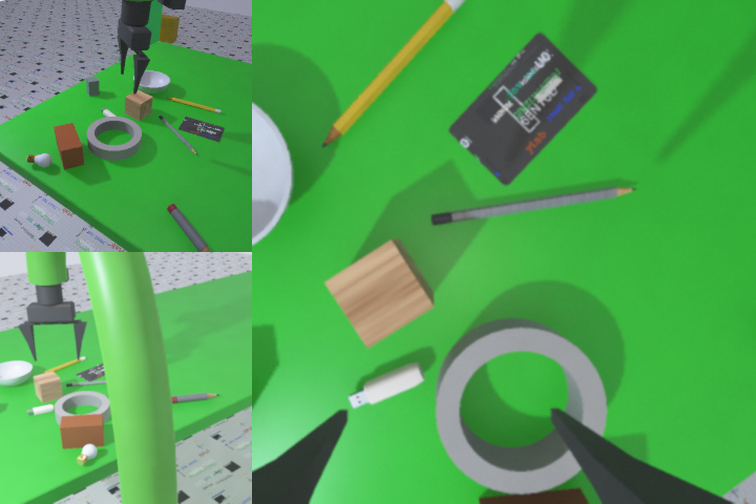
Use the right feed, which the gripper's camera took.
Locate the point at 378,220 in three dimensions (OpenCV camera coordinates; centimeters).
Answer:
(-8.4, -2.1, 21.6)

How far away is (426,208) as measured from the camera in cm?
22.2

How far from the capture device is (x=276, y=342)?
0.205m

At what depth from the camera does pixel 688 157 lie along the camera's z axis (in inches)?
10.07

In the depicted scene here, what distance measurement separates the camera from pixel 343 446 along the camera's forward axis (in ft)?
0.717

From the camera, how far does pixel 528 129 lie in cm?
23.2

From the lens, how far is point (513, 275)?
9.30 inches

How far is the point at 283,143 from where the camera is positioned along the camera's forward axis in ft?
0.567

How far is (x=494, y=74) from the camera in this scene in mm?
226

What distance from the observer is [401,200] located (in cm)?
21.8

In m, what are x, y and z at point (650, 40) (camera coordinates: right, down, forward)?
(0.089, -0.136, 0.246)

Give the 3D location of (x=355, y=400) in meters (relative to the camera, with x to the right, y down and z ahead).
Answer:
(-0.098, 0.097, 0.209)
